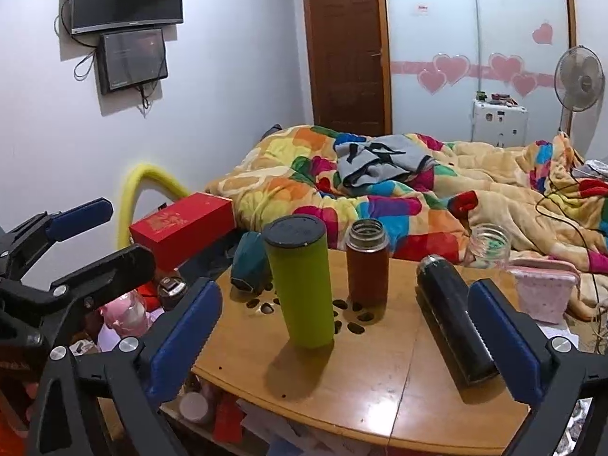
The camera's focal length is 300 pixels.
<question>To set a sponge in the opposite half of the image from the pink pouch, should the robot put it in the right or left half?
[A] left
[B] right</question>
<answer>[A]</answer>
<question>If the photo is rotated 180 degrees, on which side of the brown bottle at 367,262 does the pink pouch appear, left or right?
[A] left
[B] right</question>
<answer>[A]</answer>
